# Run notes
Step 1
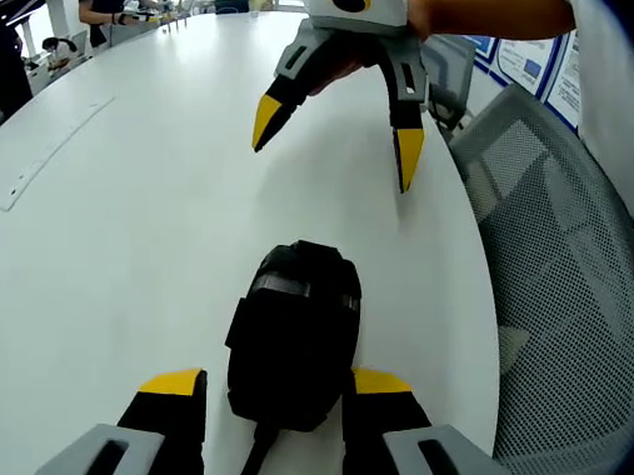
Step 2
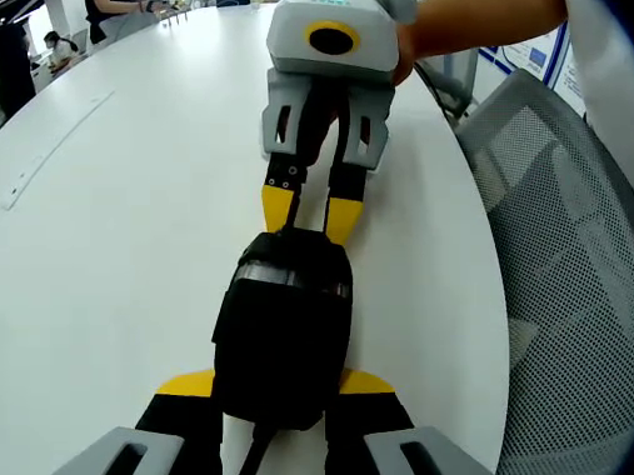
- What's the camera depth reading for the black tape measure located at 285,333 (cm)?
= 7.6
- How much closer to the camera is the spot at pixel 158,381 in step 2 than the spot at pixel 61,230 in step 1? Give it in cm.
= 4.9
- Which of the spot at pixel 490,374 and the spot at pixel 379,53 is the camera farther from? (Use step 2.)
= spot at pixel 490,374
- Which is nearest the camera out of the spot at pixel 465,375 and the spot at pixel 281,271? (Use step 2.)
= spot at pixel 281,271
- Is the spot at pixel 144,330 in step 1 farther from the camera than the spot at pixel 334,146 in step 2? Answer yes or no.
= No.
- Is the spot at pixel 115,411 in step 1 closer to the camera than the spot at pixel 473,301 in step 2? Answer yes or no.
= Yes.
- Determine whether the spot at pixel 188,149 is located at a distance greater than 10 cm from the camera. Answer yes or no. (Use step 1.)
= Yes.
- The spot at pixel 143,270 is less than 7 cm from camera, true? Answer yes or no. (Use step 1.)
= No.
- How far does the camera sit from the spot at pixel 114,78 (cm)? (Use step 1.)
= 42.2
